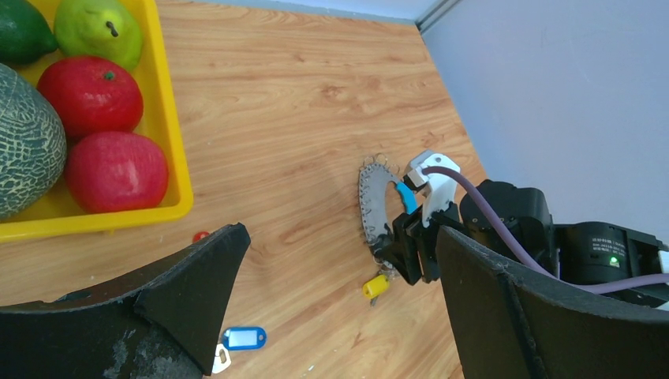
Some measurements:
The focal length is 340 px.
Operator: What distance is the yellow-tagged key from the camera at?
a) 18 inches
b) 36 inches
Robot: a) 18 inches
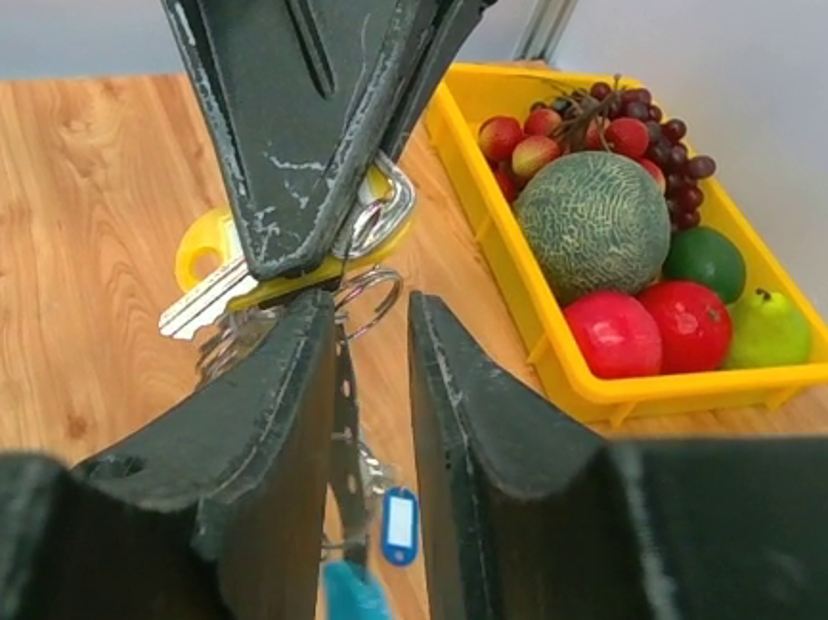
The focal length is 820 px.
Operator: What distance is the small key near [199, 309] from the camera at?
a) 6 inches
b) 43 inches
c) 22 inches
d) 12 inches
Robot: a) 6 inches
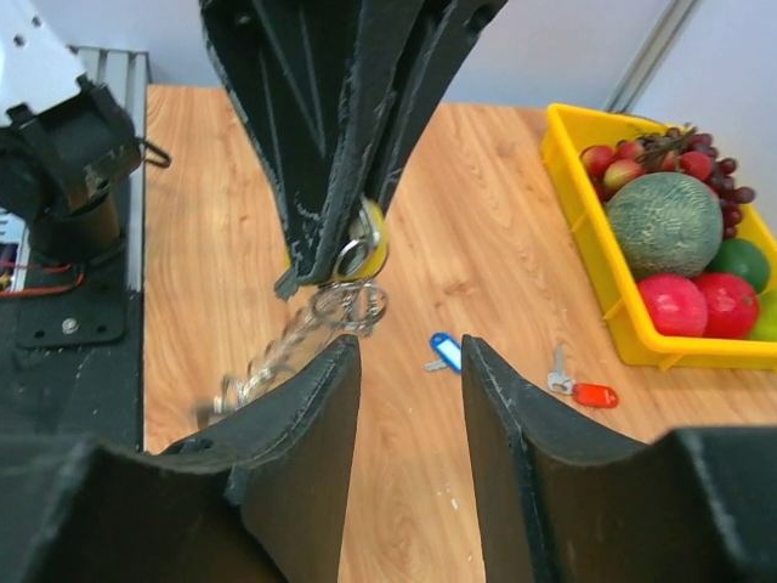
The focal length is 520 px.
Operator: What distance is the red tag from the camera at?
a) 10 inches
b) 19 inches
Robot: b) 19 inches
